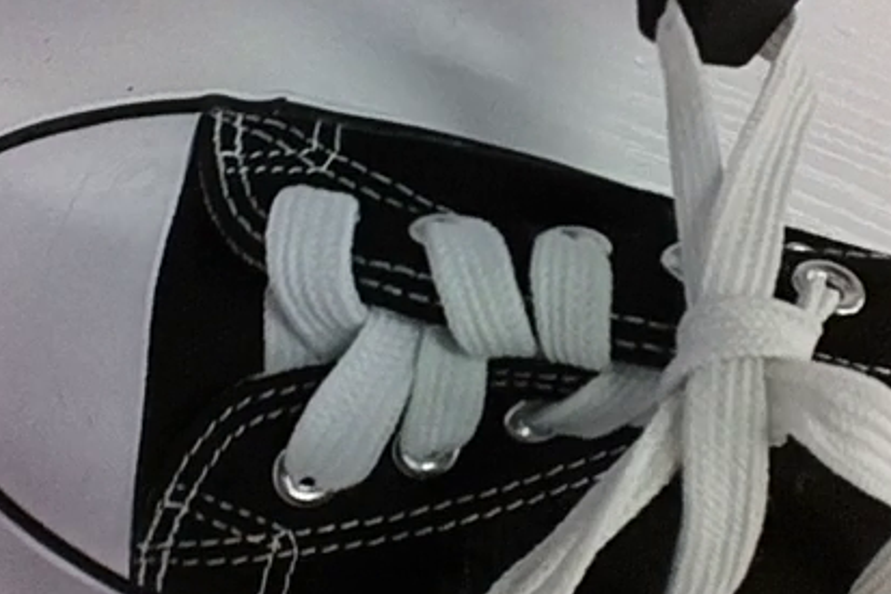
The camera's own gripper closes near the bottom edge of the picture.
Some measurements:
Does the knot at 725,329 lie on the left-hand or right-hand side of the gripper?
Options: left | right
right

